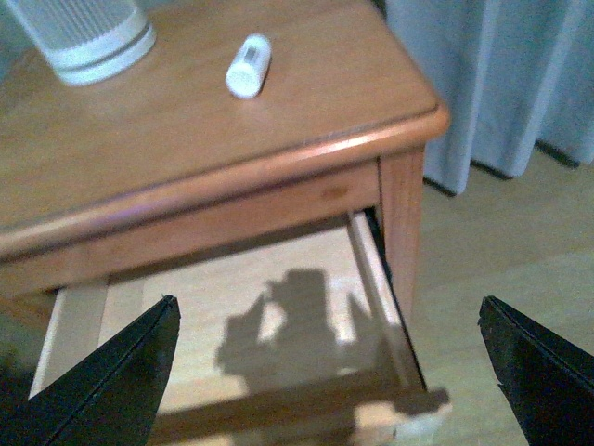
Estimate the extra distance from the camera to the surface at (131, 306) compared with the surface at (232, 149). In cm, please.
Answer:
17.4 cm.
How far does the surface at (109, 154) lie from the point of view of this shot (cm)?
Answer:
32.0 cm.
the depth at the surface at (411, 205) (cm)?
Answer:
34.2 cm.
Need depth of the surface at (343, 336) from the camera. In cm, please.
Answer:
38.1 cm.
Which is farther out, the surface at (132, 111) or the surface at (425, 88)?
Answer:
The surface at (132, 111).
